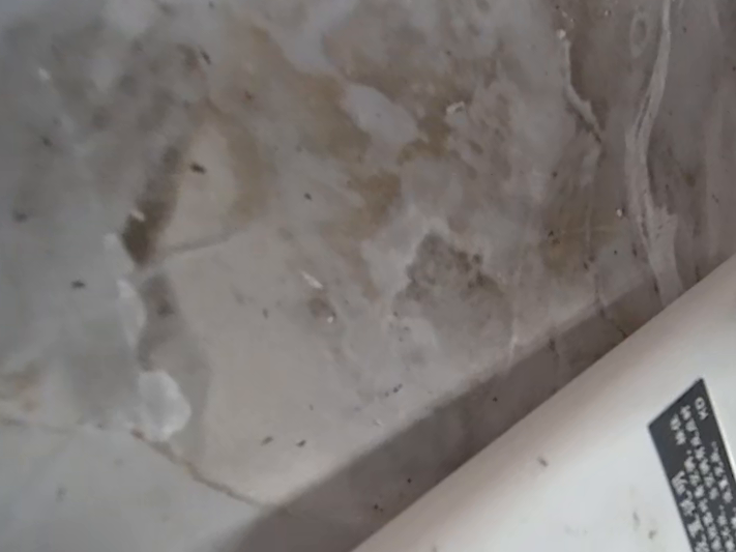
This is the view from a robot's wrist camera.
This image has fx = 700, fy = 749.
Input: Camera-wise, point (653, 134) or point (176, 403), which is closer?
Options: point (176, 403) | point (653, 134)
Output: point (176, 403)
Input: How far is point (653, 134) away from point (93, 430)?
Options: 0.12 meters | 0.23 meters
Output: 0.12 meters
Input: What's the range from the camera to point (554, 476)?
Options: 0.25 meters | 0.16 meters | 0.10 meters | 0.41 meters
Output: 0.10 meters
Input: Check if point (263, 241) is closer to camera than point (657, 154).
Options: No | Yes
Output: Yes
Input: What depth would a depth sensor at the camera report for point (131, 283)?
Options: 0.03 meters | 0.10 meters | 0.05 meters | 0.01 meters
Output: 0.10 meters
